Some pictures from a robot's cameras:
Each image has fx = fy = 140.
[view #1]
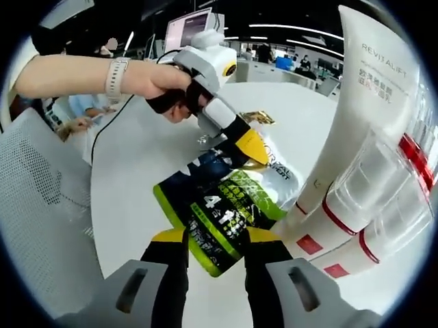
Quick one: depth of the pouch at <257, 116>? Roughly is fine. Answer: 301 millimeters
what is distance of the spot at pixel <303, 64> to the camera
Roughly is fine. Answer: 3143 millimeters
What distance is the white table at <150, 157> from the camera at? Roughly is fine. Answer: 200 millimeters
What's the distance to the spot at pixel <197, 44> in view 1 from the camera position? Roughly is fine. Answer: 133 millimeters
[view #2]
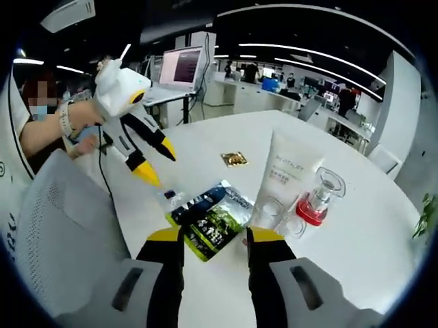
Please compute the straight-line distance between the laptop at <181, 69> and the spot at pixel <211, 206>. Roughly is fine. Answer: 683 millimeters
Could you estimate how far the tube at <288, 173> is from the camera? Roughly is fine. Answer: 139 millimeters
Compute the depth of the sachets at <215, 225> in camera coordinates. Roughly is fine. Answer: 243 millimeters
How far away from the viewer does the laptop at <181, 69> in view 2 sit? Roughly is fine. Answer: 611 millimeters
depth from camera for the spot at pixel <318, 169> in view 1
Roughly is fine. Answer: 83 millimeters
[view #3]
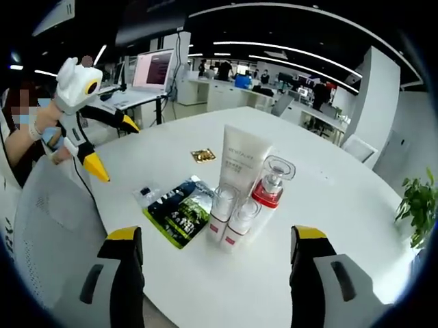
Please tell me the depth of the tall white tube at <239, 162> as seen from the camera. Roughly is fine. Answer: 176 millimeters
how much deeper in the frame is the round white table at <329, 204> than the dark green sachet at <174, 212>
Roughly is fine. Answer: 54 millimeters
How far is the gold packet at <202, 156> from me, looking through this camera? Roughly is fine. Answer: 449 millimeters
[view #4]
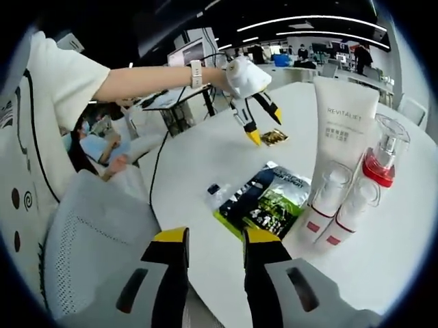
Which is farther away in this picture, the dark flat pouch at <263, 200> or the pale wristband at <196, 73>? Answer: the pale wristband
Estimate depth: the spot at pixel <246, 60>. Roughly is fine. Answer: 199 millimeters
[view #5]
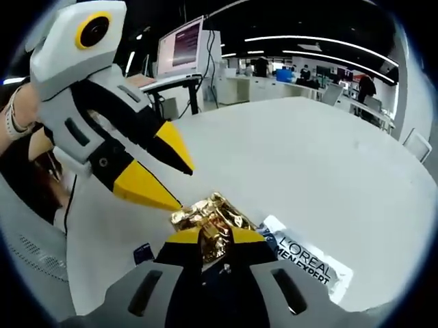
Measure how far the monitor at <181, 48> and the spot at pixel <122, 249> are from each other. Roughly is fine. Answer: 640 millimeters
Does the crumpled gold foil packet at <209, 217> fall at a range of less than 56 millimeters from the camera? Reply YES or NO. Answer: NO
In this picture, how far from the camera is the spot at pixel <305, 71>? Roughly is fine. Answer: 3416 millimeters
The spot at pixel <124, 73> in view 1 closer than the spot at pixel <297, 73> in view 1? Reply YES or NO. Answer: YES
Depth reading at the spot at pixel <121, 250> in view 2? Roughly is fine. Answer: 179 millimeters
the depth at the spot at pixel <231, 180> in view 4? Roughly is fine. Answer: 287 millimeters
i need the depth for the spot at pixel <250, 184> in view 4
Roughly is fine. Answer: 259 millimeters
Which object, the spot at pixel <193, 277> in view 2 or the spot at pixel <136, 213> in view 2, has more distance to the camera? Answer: the spot at pixel <136, 213> in view 2
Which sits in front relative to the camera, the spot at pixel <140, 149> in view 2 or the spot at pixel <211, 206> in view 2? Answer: the spot at pixel <211, 206> in view 2
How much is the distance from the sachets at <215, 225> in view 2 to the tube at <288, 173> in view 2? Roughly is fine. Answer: 163 millimeters
